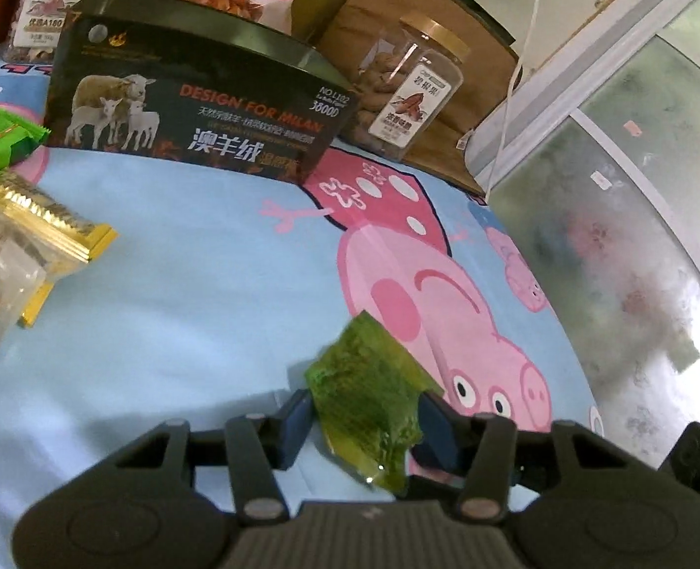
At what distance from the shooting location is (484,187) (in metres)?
0.640

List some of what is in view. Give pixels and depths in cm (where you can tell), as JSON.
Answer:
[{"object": "green packet", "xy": [370, 404], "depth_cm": 15.0}, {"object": "gold packs", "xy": [43, 231]}]

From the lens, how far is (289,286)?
19.4 centimetres

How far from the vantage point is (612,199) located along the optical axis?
465mm

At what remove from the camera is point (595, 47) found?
1.463 feet

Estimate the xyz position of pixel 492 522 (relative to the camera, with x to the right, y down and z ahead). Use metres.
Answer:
(0.025, 0.043, 0.052)

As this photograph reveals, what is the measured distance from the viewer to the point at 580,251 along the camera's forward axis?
51.1cm

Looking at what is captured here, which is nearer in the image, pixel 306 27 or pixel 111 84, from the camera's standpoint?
pixel 111 84

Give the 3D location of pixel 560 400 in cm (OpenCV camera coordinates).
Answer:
(21.4, 11.5, 31.4)

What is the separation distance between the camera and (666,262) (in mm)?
396

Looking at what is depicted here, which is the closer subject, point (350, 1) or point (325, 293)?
point (325, 293)

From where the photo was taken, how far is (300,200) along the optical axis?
0.251 m

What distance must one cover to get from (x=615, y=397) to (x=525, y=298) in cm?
25.9

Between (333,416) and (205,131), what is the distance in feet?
0.577

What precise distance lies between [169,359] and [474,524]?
4.84 inches

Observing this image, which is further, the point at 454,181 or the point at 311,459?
the point at 454,181

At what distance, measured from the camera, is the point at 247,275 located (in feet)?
0.596

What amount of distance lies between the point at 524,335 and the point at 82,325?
1.186ft
